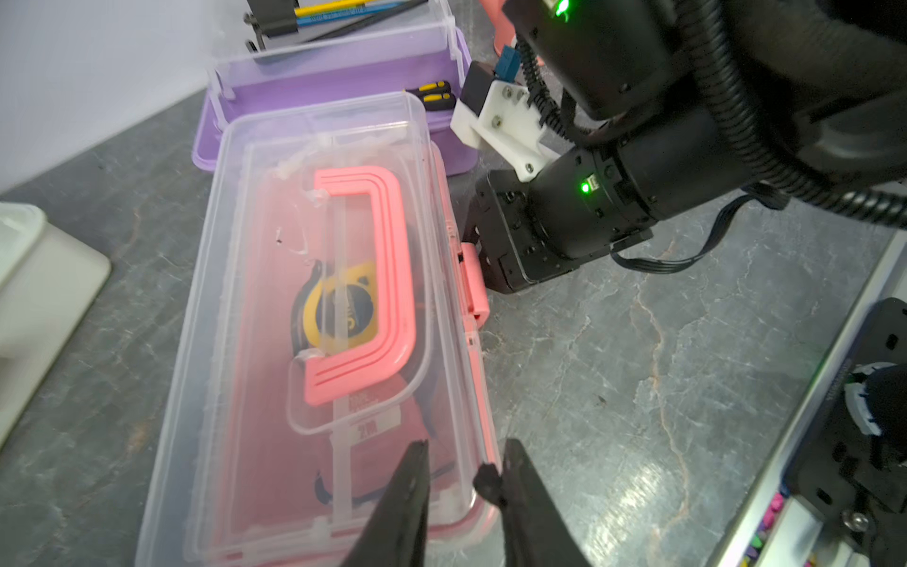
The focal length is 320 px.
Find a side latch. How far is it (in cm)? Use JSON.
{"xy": [474, 285], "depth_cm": 18.7}
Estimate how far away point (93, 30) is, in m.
0.37
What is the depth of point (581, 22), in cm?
10.5
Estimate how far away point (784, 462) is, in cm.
23.2
